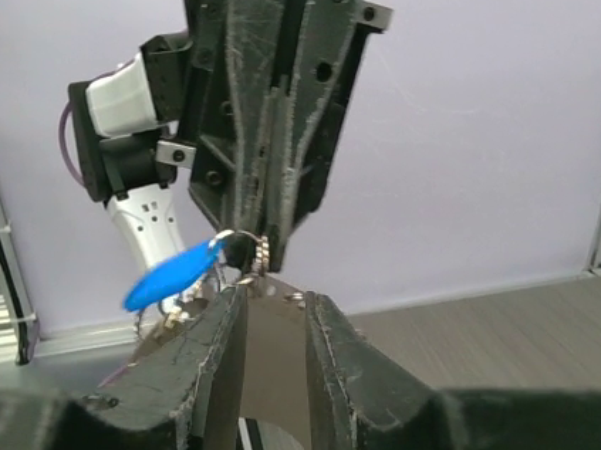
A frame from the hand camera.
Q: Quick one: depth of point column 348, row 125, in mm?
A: The depth is 837 mm.
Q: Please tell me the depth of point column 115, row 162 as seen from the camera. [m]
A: Maybe 0.556 m.
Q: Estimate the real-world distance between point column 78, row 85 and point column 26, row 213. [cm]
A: The distance is about 31.3 cm.
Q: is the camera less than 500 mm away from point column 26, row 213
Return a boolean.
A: false
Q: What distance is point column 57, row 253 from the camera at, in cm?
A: Somewhere near 80.7 cm.
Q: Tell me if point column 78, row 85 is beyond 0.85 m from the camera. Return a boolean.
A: false
